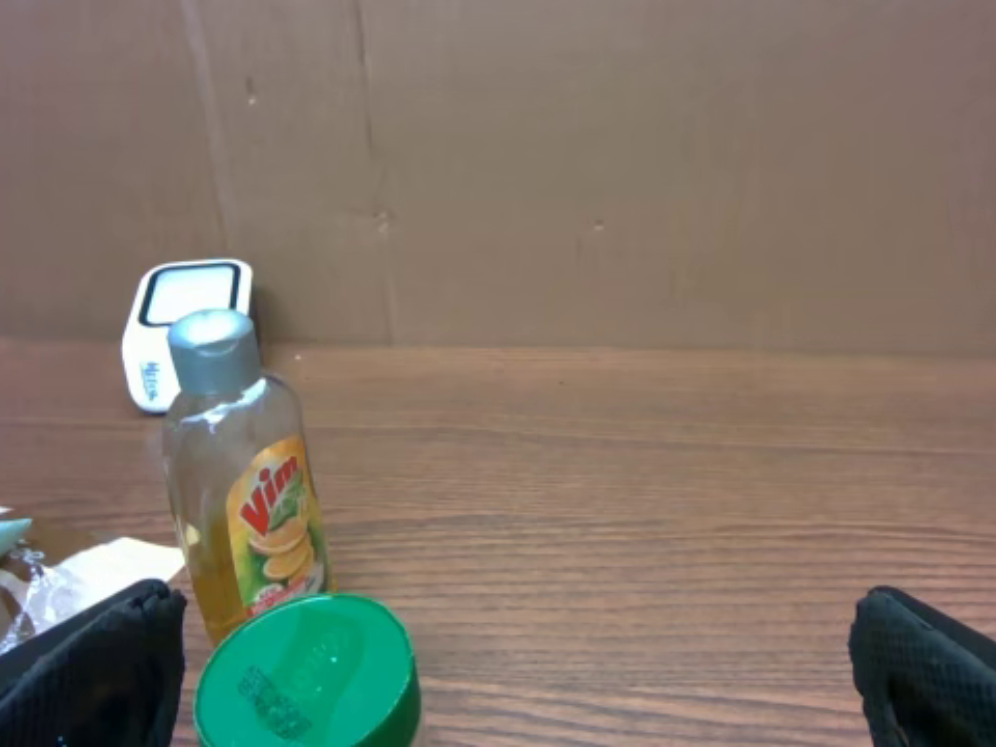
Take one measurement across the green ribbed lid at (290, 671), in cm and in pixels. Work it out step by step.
True span ≈ 6.6 cm
Opposite edges: (204, 671), (416, 671)
Apparent span = 416 - 204 = 212 px
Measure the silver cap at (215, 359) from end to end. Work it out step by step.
True span ≈ 3.3 cm
Opposite edges: (208, 309), (220, 394)
Apparent span = sqrt((220 - 208)^2 + (394 - 309)^2) = 86 px
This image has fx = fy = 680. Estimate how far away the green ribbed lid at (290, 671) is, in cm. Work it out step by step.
Distance from the camera = focal length * true span / apparent span = 680 * 6.6 / 212 = 21.2 cm
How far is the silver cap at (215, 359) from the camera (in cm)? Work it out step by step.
Distance from the camera = focal length * true span / apparent span = 680 * 3.3 / 86 = 26.1 cm
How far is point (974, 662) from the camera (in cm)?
7.0
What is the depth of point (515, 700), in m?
0.293
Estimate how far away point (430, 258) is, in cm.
61.1
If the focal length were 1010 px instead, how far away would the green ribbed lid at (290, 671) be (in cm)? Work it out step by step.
Distance from the camera = focal length * true span / apparent span = 1010 * 6.6 / 212 = 31.4 cm
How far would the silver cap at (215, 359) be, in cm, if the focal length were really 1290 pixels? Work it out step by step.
Distance from the camera = focal length * true span / apparent span = 1290 * 3.3 / 86 = 49.5 cm
